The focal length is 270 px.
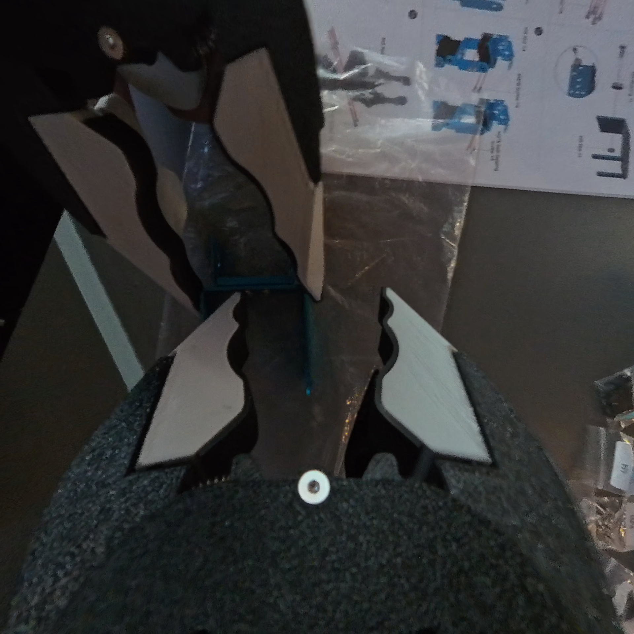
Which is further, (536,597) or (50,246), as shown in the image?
(50,246)

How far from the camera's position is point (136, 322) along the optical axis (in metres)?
0.16

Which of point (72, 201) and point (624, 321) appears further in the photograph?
point (624, 321)

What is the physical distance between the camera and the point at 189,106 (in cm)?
10.8

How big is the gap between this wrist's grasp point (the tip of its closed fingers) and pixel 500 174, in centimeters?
14.9

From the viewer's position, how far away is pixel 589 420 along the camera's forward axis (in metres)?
0.19

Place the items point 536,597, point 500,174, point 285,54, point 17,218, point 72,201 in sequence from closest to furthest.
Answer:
point 536,597 → point 285,54 → point 72,201 → point 17,218 → point 500,174

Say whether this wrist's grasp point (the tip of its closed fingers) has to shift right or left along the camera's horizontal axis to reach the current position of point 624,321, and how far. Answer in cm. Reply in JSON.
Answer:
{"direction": "right", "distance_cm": 22.0}

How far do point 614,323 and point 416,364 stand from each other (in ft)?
0.68

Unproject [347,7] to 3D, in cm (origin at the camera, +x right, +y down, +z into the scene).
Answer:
(1.9, -19.0, 16.3)

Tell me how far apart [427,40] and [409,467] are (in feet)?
0.79

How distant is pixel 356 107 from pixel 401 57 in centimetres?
4.3

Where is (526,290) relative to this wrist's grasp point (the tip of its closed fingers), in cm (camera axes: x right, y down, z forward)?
(14.4, -0.3, 3.0)

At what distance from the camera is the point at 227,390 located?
0.08 meters

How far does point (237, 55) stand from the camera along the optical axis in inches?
3.00

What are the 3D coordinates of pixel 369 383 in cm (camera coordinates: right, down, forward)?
(3.4, 4.4, 17.5)

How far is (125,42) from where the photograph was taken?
0.07m

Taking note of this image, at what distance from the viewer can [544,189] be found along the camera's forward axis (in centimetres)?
18.0

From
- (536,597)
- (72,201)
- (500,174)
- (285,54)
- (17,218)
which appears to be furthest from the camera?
(500,174)

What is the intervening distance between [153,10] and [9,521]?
0.852ft

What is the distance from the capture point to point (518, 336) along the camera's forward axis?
183 millimetres

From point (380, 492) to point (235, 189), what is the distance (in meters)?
0.17

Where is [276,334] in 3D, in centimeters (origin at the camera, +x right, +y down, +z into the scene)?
(-2.6, 1.1, 16.8)

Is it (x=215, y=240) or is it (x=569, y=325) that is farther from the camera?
(x=569, y=325)

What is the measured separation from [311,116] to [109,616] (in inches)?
4.79

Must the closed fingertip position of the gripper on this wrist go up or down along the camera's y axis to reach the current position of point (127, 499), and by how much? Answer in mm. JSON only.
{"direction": "down", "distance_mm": 52}

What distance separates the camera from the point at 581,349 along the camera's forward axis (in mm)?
187
